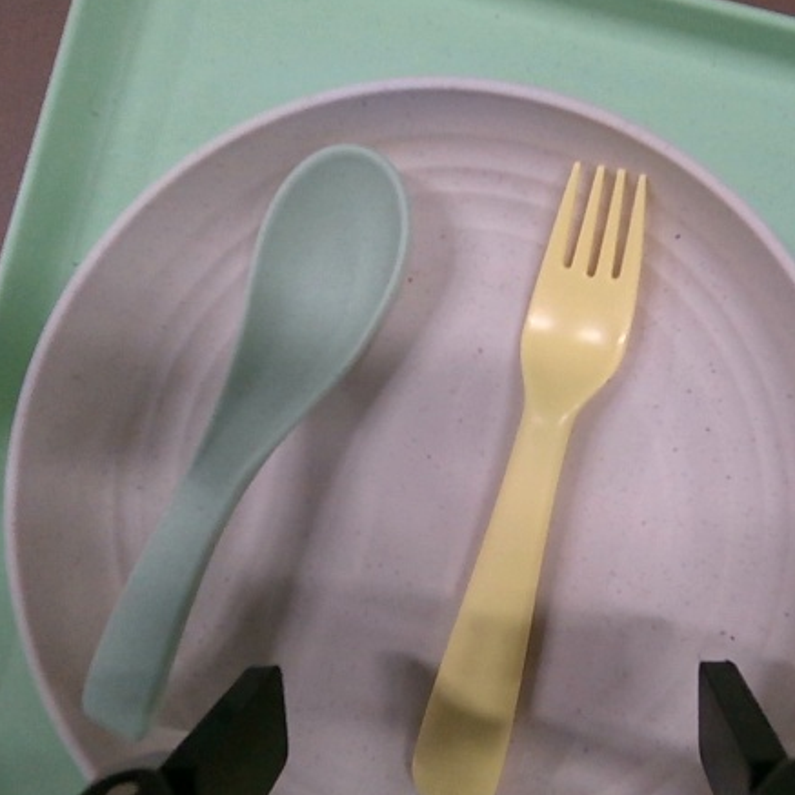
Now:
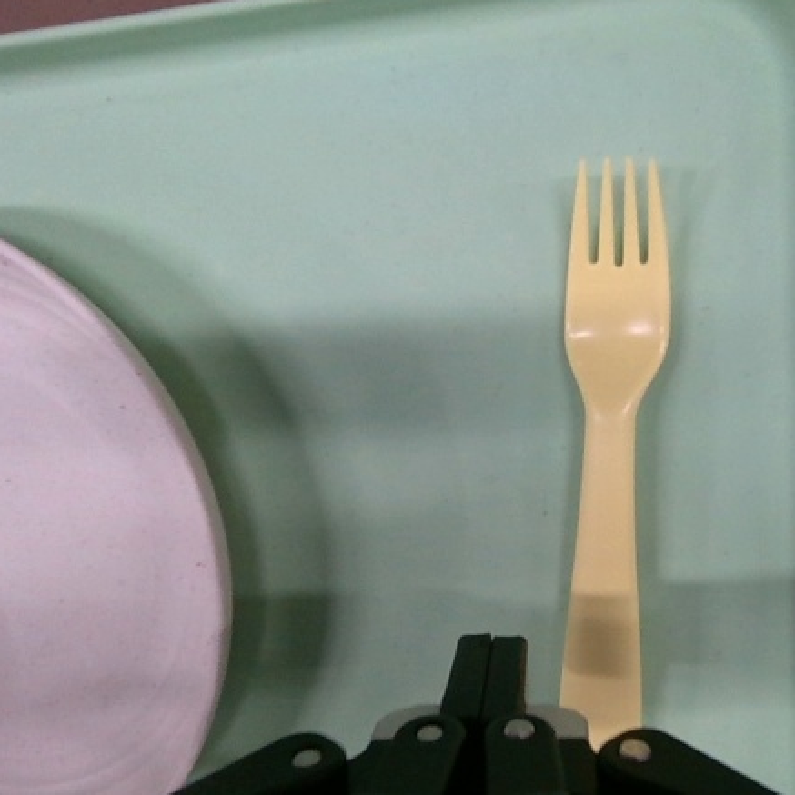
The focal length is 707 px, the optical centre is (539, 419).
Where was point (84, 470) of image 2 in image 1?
[629, 478]
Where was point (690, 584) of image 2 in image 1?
out of view
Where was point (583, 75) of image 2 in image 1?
out of view
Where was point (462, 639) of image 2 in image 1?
on the gripper
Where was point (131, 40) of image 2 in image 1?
out of view
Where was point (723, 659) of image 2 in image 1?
out of view
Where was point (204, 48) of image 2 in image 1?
out of view
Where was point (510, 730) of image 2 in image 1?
on the gripper
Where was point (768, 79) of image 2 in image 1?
out of view
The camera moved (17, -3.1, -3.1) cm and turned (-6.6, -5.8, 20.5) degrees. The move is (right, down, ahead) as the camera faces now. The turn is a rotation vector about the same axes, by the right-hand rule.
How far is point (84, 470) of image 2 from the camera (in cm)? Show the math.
Match in image 1: (629, 478)
Lens distortion: small
Corrected for the turn = (629, 478) rotated by (6.6, 5.8, -20.5) degrees = (702, 350)
Parallax in x = 702 − 84 = 618 px
Pixels from centre = 702 − 539 = 163 px
Depth = (focal length × move right − pixels from centre × move ahead) / parallax = (707 × 17 − 163 × (-3.1)) / 618 = (12019 − (-505.3)) / 618 = 12524.3 / 618 = 20.3 cm
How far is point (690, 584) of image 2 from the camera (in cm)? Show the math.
Match in image 1: out of view, so can't triangulate
Depth by eye ≈ 18.1 cm
